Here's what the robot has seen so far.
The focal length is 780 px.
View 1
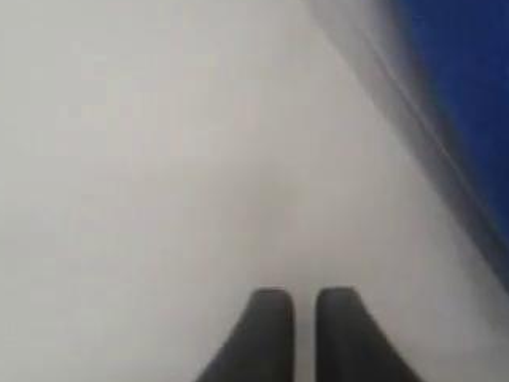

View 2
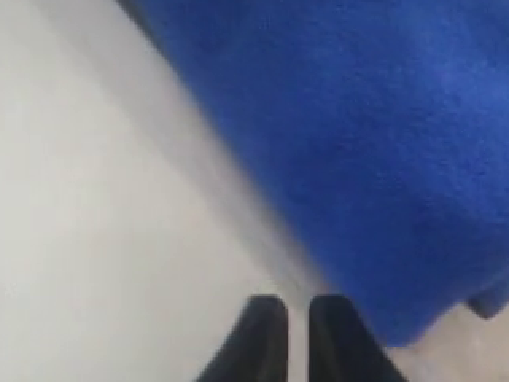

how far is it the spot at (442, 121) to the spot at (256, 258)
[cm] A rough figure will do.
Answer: Roughly 5 centimeters.
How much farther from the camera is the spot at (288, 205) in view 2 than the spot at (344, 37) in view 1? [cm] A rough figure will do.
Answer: 3 centimeters.
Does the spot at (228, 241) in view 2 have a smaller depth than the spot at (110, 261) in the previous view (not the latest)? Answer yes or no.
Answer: No.
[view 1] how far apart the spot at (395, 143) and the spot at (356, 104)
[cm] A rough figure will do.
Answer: Roughly 1 centimeter.
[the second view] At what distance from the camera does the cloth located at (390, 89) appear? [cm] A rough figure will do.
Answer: Roughly 16 centimeters.
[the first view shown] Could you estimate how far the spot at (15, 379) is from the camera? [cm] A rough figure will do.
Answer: Roughly 14 centimeters.
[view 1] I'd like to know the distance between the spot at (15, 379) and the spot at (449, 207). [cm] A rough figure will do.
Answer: Roughly 8 centimeters.
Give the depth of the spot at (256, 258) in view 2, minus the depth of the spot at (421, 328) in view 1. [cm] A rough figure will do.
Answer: 4 centimeters.
